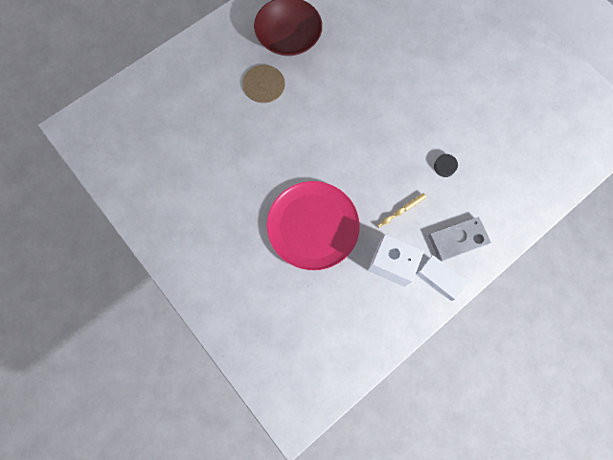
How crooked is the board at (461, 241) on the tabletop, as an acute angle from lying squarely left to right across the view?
20 deg
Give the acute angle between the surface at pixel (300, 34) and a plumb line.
89 deg
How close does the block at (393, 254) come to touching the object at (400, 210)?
3 centimeters
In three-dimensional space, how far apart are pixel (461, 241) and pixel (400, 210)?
13 centimeters
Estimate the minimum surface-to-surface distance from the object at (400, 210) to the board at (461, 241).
6 centimeters
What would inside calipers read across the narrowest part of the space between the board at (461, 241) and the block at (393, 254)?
4 centimeters
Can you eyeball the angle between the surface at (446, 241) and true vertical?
89 deg
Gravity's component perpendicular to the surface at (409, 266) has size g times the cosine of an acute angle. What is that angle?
1 deg
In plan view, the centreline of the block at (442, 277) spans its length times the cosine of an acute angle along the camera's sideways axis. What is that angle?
40 deg
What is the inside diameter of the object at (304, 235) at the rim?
17 centimeters
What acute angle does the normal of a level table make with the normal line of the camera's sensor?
15 deg
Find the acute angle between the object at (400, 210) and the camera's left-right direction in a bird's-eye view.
34 deg
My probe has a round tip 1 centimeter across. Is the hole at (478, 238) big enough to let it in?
yes
